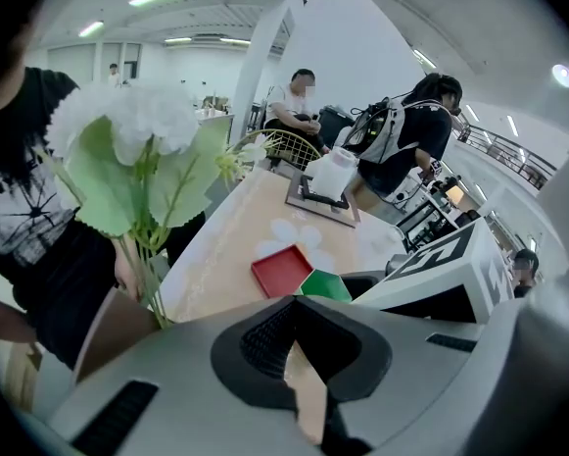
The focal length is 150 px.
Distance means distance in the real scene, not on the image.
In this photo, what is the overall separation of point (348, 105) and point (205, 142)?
3.16 m

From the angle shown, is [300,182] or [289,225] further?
[300,182]

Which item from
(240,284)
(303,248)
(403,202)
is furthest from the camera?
(403,202)

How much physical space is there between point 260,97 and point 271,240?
134.99 inches

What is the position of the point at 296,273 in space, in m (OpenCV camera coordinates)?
(0.022, 0.085, 0.271)

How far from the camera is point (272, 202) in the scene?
0.39m

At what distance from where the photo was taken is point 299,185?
0.43 metres

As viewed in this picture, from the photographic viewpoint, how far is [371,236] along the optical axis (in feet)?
1.43

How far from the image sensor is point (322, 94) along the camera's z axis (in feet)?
6.62

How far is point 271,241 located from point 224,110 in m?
2.09

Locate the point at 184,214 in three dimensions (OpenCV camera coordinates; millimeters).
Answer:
(-62, -8, 82)

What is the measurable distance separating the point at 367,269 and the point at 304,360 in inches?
10.26

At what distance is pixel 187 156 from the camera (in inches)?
2.54

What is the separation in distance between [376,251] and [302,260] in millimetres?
262

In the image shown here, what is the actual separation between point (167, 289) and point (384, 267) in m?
0.49

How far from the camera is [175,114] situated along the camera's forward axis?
0.05 meters

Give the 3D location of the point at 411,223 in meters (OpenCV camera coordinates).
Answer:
(2.107, -0.072, 1.965)

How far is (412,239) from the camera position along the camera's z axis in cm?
181.8

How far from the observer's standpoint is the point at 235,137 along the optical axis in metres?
2.04

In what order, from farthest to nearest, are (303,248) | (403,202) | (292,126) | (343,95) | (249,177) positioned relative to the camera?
(403,202) > (343,95) > (292,126) > (249,177) > (303,248)

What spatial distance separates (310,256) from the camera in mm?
315

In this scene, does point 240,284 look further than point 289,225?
No
